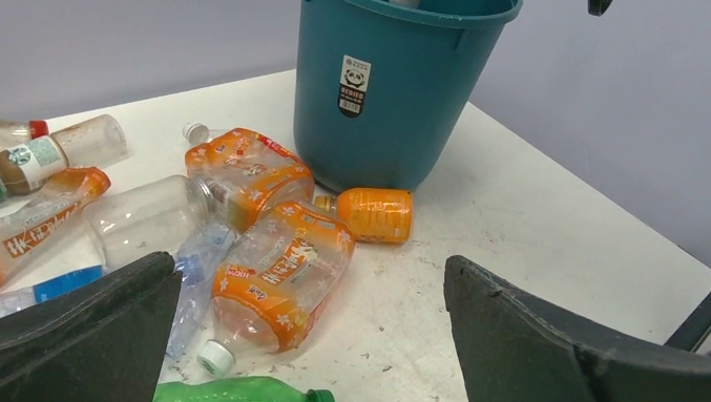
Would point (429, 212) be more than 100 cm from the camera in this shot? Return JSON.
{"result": false}
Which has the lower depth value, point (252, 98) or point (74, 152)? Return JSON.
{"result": "point (74, 152)"}
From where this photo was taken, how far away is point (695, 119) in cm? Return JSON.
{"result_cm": 67.7}
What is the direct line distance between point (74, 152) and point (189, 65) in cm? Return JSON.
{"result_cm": 25.8}
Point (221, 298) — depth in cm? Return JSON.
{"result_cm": 40.8}
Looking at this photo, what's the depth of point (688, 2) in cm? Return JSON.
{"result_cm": 64.3}
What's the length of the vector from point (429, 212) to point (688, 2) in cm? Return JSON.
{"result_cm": 44.6}
